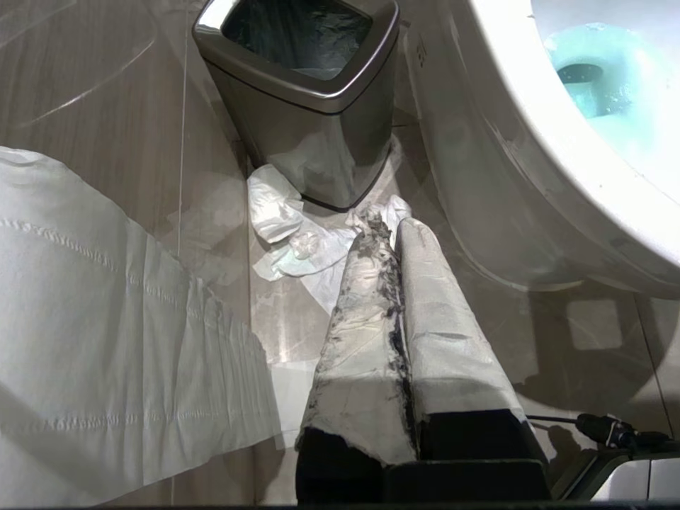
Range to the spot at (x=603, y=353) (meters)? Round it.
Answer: ~0.69 meters
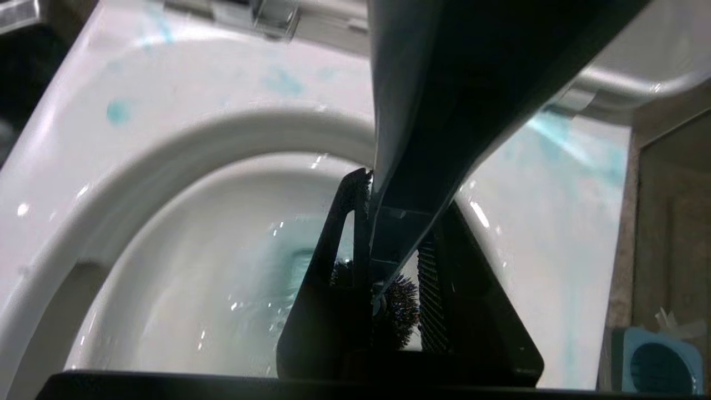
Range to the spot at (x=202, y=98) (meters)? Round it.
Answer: ~0.24 meters
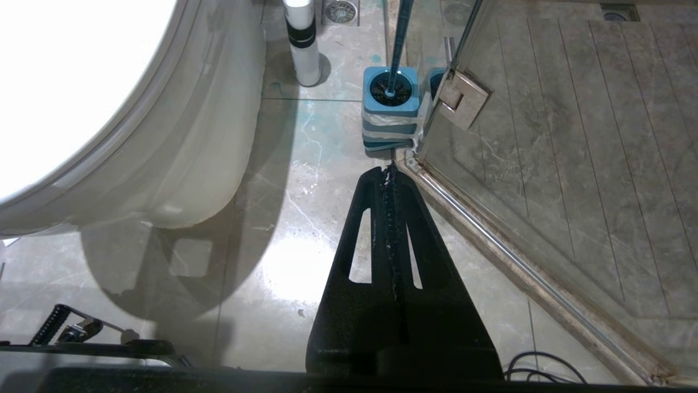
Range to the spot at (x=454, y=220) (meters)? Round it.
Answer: ~0.73 meters
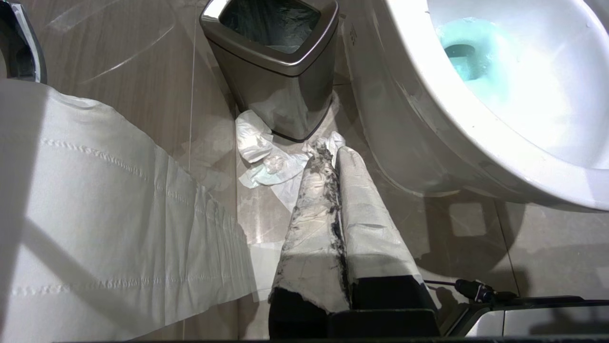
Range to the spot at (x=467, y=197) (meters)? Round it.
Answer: ~0.73 meters
